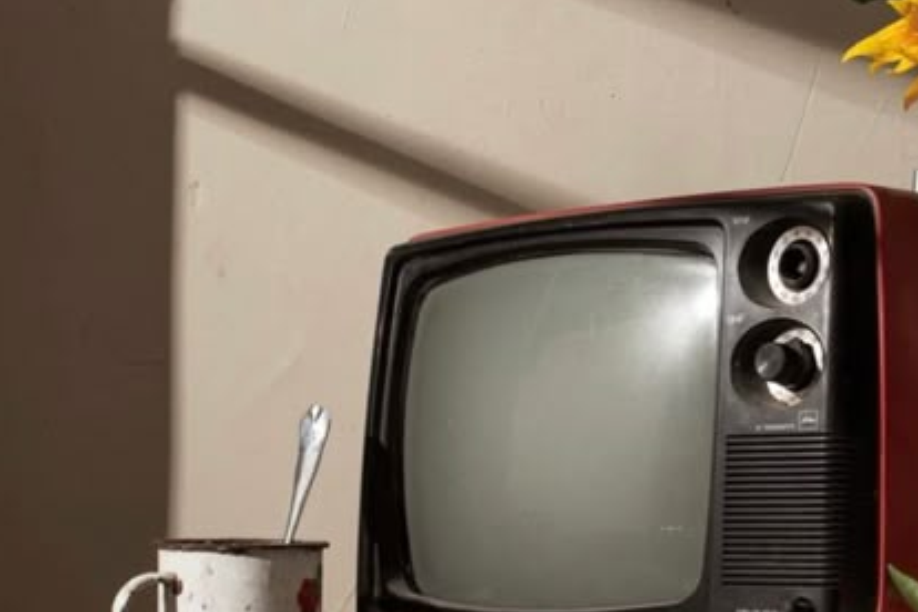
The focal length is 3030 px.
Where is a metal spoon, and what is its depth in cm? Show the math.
Position in the image: (307, 464)
Opposite edges: (289, 542), (318, 404)
Size in the image = √((318 − 289)² + (542 − 404)²) = 141 px
Physical size ≈ 7.9 cm
Depth = focal length × physical size / size in the image = 3030 × 7.9 / 141 = 169.8 cm
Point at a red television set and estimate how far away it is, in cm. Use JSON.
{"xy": [695, 437], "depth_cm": 159.1}
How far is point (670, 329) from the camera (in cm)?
161.3
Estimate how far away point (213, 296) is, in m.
1.99
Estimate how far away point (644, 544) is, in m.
1.60
